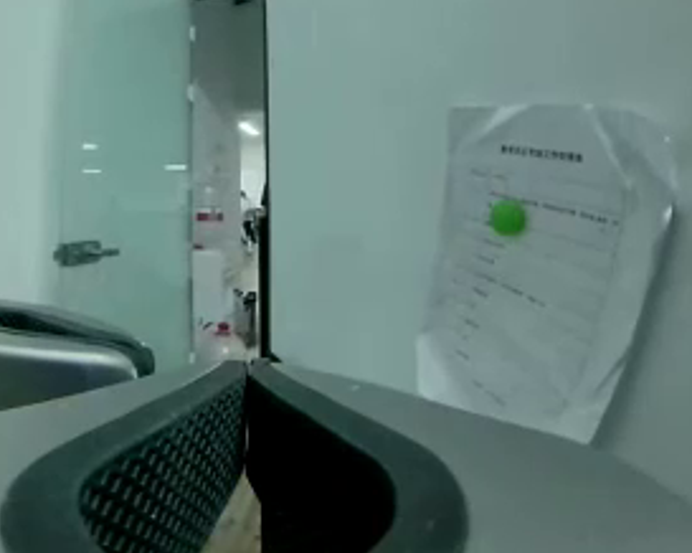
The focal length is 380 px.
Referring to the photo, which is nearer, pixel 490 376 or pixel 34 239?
pixel 490 376

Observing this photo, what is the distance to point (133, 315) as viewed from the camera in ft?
4.451

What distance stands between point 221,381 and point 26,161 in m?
1.398

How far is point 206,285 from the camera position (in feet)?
7.321

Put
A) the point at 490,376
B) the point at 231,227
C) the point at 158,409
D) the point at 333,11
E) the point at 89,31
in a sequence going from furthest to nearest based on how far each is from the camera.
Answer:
the point at 231,227 > the point at 89,31 > the point at 333,11 > the point at 490,376 > the point at 158,409

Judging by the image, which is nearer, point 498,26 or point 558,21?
point 558,21

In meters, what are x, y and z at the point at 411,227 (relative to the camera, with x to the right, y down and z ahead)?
(0.075, -0.054, 0.439)

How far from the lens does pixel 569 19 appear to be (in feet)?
0.790

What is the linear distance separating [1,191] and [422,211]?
1260 mm

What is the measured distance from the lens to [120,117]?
1156 millimetres

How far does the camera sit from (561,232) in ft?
0.950

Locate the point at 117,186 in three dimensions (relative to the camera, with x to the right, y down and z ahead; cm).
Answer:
(-81.3, -29.3, 118.7)

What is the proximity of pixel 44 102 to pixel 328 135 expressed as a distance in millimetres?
1181

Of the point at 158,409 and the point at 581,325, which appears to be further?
the point at 581,325

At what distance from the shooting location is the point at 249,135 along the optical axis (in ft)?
9.190

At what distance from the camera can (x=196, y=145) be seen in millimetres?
1846

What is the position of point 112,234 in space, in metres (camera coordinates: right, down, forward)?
(-0.810, -0.113, 1.185)

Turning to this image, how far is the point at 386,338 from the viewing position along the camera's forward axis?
49.9 centimetres

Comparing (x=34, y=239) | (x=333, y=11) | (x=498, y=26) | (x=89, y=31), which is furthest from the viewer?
(x=34, y=239)

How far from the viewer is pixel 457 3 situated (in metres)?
0.323

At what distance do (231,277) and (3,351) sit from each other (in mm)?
2717

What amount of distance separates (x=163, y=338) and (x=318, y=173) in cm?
130.8

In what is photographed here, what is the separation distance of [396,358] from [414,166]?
22.7cm
